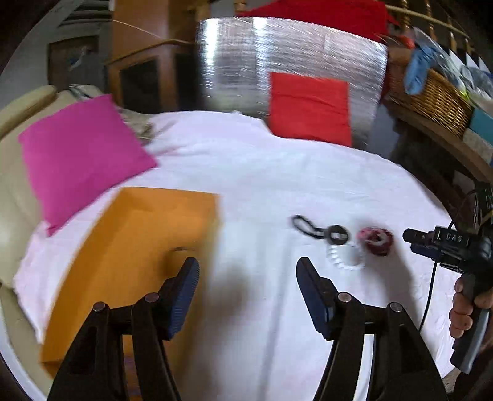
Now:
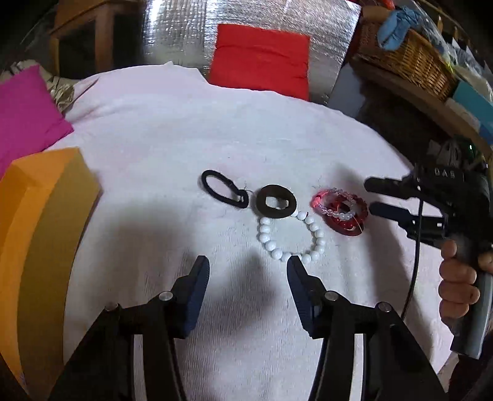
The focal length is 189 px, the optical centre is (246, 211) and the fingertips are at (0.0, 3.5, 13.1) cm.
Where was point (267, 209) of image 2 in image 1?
[333, 239]
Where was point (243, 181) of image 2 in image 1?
[317, 222]
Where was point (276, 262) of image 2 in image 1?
[339, 270]
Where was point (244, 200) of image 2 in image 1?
[319, 234]
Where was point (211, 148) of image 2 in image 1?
[291, 197]
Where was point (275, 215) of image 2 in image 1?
[338, 243]
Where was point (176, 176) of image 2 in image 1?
[273, 217]
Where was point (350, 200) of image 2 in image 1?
[382, 233]
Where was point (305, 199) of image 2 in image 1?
[355, 233]
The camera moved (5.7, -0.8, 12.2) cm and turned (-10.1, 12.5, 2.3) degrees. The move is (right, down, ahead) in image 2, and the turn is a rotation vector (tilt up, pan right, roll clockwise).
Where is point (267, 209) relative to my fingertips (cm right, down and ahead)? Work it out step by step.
In image 1: (333, 239)
Lens distortion: too large to triangulate
Estimated depth ≈ 18.4 cm
Right of the camera = (x - centre x) × depth / focal length = (267 - 246) × 18.4 / 189 = 2.0 cm
Down from the camera = (y - centre y) × depth / focal length = (209 - 211) × 18.4 / 189 = -0.2 cm
From the fingertips = (right, down, depth) - fingertips = (2.0, -0.2, 18.4) - (0.0, 3.5, 13.1) = (2.0, -3.7, 5.3) cm
Would the fingertips close on that exact spot? no
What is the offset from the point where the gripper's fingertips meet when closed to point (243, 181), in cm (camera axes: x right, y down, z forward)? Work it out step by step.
In image 1: (317, 222)
Lens distortion: too large to triangulate
Estimated depth ≈ 21.7 cm
Right of the camera = (x - centre x) × depth / focal length = (243 - 246) × 21.7 / 189 = -0.3 cm
Down from the camera = (y - centre y) × depth / focal length = (181 - 211) × 21.7 / 189 = -3.4 cm
From the fingertips = (right, down, depth) - fingertips = (-0.3, -3.4, 21.7) - (0.0, 3.5, 13.1) = (-0.3, -6.9, 8.6) cm
Would the fingertips close on that exact spot? no
